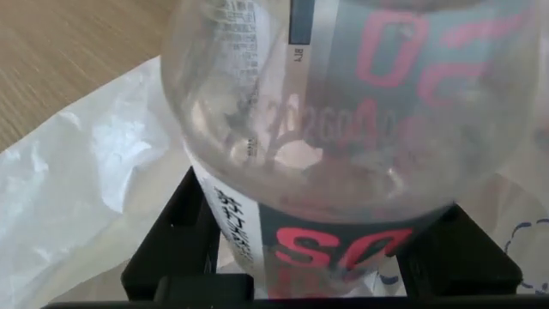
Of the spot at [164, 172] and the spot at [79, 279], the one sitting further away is the spot at [164, 172].
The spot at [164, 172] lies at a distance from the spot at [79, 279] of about 79 millimeters.
